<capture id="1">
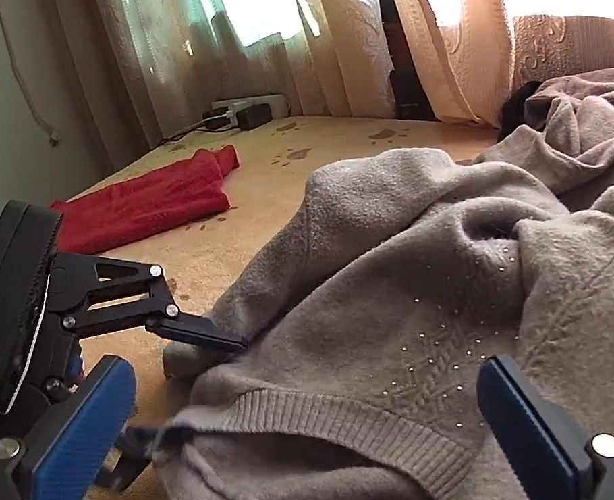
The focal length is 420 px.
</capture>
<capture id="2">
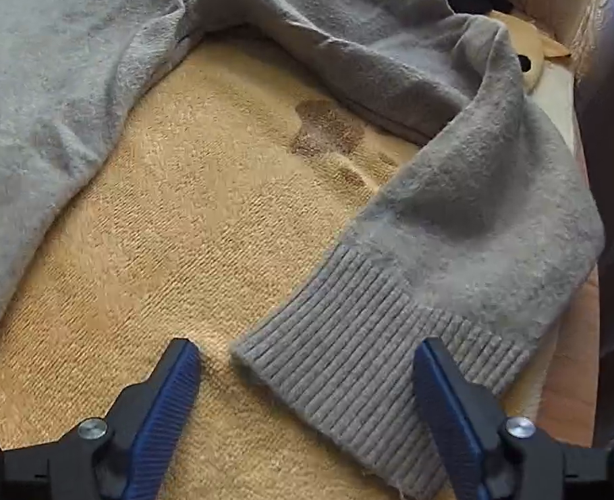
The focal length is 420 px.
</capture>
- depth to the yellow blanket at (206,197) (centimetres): 18.4
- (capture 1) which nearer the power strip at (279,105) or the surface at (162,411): surface at (162,411)
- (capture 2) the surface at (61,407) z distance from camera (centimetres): 12.7
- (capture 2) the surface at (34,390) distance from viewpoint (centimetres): 12.7
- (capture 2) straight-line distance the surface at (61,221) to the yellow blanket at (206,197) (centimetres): 7.0
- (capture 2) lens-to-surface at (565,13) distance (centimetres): 35.7
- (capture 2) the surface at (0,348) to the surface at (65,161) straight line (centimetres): 9.6
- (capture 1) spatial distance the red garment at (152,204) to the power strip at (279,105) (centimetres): 42.9
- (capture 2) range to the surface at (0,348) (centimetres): 13.2
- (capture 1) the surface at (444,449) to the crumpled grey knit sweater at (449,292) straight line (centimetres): 7.6
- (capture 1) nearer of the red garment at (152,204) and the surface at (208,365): surface at (208,365)
